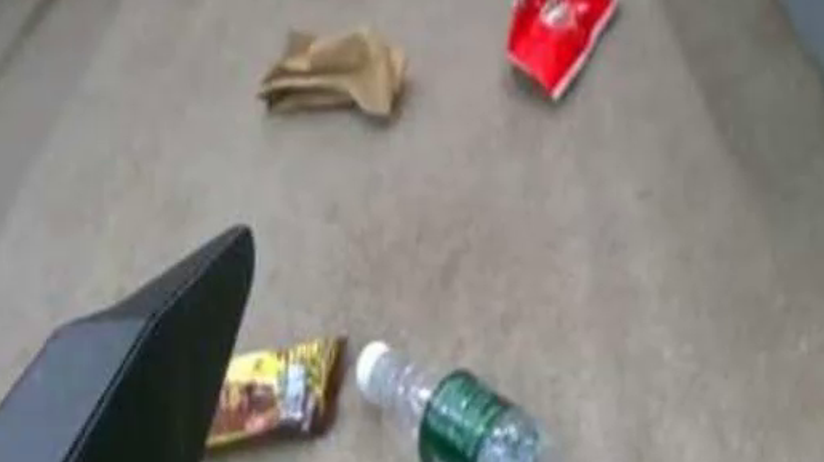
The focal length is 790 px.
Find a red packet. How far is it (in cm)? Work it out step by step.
Pixel: (564, 13)
Endpoints: (514, 7), (590, 51)
Span in the image = √((590 - 514)² + (51 - 7)²) = 88 px
Actual span ≈ 9.1 cm
Distance from the camera = focal length × actual span / span in the image = 790 × 9.1 / 88 = 81.7 cm
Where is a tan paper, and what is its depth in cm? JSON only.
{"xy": [356, 69], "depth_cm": 87.8}
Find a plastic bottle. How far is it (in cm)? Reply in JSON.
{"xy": [484, 448], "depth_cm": 47.8}
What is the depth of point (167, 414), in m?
0.09
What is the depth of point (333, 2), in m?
1.12
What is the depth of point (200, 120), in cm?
97.4
